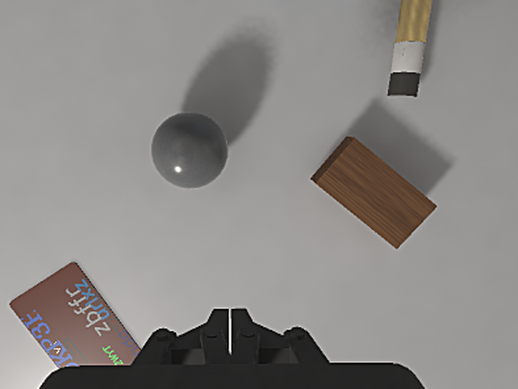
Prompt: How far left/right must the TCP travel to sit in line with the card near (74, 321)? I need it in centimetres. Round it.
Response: Left: 10 cm

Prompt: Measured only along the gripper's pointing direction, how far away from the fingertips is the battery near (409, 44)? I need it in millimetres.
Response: 70 mm

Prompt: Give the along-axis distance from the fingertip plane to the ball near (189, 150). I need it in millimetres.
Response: 49 mm

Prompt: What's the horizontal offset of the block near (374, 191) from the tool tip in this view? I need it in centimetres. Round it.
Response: Right: 8 cm

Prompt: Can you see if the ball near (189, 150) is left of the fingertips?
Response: Yes

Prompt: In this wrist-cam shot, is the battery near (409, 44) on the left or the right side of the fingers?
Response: Right

